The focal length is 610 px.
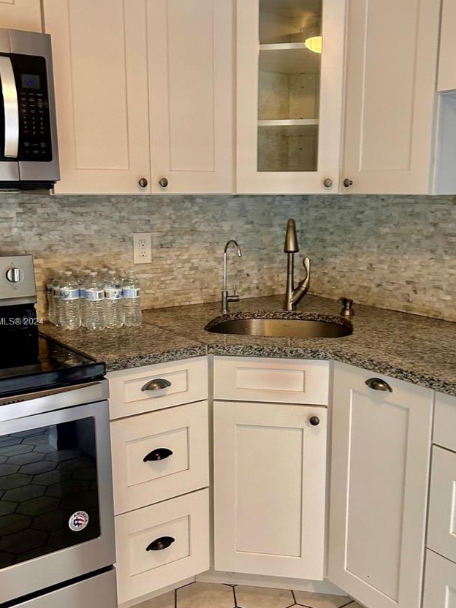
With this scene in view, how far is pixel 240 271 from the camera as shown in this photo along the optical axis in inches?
104

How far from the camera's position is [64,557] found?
1659 mm

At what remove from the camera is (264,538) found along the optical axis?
2.01m

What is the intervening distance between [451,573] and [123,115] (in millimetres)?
1658

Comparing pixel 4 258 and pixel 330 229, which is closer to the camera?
pixel 4 258

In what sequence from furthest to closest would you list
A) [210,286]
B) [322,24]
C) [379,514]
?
[210,286], [322,24], [379,514]

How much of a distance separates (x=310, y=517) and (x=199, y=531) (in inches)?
14.5

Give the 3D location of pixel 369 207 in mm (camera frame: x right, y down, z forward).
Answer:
(573, -388, 2491)

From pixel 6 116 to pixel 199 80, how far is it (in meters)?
0.73

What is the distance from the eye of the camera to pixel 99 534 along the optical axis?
172cm

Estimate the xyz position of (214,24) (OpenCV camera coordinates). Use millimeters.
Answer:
(-46, -958, 2140)

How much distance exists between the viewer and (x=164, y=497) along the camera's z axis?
75.3 inches

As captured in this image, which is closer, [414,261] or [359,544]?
[359,544]

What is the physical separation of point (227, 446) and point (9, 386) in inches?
29.7

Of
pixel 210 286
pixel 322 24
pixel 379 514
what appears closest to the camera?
pixel 379 514

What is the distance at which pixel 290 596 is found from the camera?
2.07m

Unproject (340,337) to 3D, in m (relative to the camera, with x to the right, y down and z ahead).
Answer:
(0.37, 0.11, 1.99)

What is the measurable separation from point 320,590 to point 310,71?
5.94 feet

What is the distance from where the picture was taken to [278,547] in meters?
2.01

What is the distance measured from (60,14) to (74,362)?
1.04 m

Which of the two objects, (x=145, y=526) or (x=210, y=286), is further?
(x=210, y=286)

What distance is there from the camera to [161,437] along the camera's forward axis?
1.88 metres

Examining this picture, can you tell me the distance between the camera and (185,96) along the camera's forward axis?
2.12 meters
